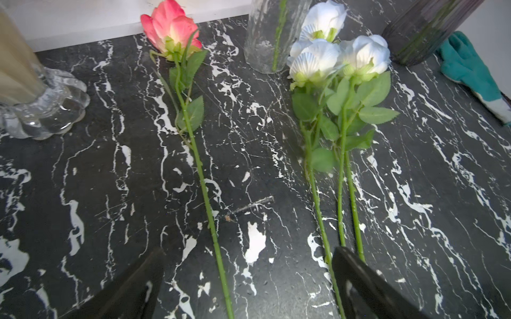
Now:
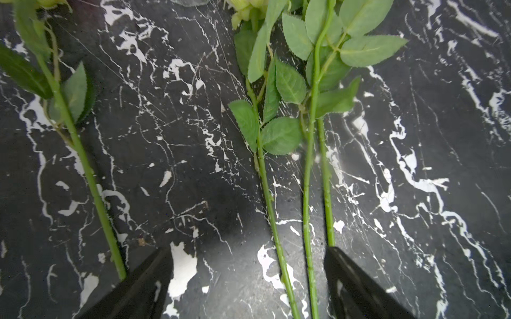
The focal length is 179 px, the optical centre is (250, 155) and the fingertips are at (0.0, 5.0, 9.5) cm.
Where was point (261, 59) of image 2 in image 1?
[314, 110]
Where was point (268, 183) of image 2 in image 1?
[315, 189]
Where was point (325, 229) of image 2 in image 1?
[353, 228]
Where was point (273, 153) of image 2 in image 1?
[317, 170]
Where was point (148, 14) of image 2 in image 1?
[238, 74]
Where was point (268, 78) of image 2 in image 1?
[318, 122]
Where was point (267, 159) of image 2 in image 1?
[313, 174]
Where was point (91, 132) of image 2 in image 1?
[198, 139]
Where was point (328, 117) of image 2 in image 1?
[350, 152]
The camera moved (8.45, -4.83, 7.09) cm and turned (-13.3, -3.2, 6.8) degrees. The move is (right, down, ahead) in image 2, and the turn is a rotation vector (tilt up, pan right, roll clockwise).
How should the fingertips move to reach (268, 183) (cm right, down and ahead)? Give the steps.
Same point in image 1: (315, 189)
Lens distortion: small
Corrected for the turn = (315, 189) rotated by (13.3, 3.2, -6.8) degrees = (327, 139)
Shift in x = 327 - 268 = 59 px
Pixels from centre = 327 - 250 = 77 px
Depth = (focal length · move right - pixels from centre · move ahead) / shift = (179 · 8.45 - 77 · 7.09) / 59 = (1512.55 - 545.93) / 59 = 966.62 / 59 = 16.4 cm
Right of the camera ≈ 1.6 cm
Down from the camera ≈ 2.4 cm
Offset = (right, down, depth) - fingertips = (1.6, 2.4, 16.4) - (0.0, 5.0, 9.5) = (1.6, -2.6, 6.9) cm
Between the fingers? no
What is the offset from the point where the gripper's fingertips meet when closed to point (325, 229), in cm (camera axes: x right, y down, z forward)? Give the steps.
Same point in image 1: (353, 228)
Lens distortion: small
Corrected for the turn = (353, 228) rotated by (13.3, 3.2, -6.8) degrees = (366, 172)
Shift in y = 172 - 229 = -57 px
Pixels from centre = 172 - 155 = 17 px
Depth = (focal length · move down - pixels from centre · move ahead) / shift = (179 · (-4.83) - 17 · 7.09) / (-57) = (-864.57 - 120.53) / (-57) = -985.1 / (-57) = 17.3 cm
Right of the camera ≈ 7.3 cm
Down from the camera ≈ 6.7 cm
Offset = (right, down, depth) - fingertips = (7.3, 6.7, 17.3) - (0.0, 5.0, 9.5) = (7.3, 1.7, 7.8) cm
Between the fingers? no
